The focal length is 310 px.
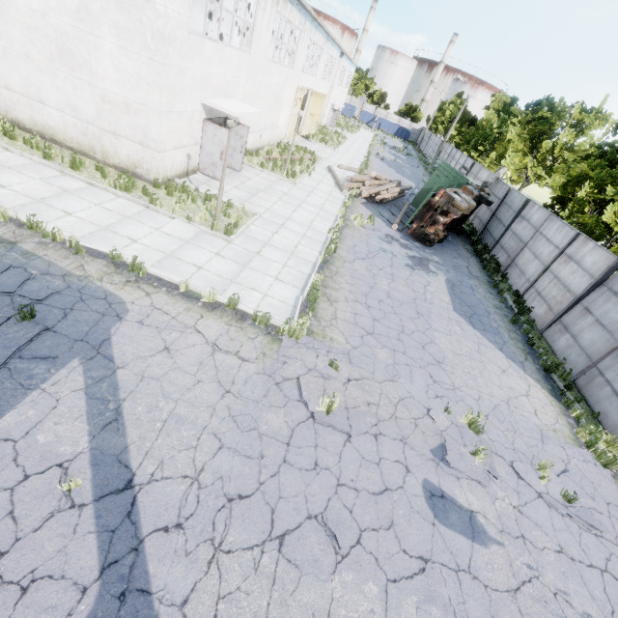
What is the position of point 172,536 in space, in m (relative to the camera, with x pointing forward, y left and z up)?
(4.14, 1.83, -3.05)

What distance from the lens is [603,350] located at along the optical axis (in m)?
10.3

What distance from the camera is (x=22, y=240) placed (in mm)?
7414

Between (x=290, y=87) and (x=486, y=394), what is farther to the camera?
(x=290, y=87)

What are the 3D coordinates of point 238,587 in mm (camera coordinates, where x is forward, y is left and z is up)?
(3971, 900, -3580)

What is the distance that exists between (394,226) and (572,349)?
32.2ft

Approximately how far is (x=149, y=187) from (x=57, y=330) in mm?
7717

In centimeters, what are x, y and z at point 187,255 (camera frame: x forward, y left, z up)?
(916, 359, 159)

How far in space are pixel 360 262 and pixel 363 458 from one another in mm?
8382

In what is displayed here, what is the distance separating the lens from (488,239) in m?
20.7

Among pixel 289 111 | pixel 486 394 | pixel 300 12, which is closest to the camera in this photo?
pixel 486 394

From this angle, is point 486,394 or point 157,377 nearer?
point 157,377

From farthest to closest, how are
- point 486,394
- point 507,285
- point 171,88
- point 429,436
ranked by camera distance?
1. point 507,285
2. point 171,88
3. point 486,394
4. point 429,436

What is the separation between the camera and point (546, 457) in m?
7.58

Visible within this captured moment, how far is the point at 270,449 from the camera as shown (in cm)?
549

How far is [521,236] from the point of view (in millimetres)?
17219

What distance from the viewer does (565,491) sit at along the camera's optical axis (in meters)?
6.74

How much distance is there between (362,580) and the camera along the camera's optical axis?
4.45 metres

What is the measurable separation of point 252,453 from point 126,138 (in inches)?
466

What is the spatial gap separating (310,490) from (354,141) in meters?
44.6

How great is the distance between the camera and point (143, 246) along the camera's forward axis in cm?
877

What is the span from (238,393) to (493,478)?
18.7ft
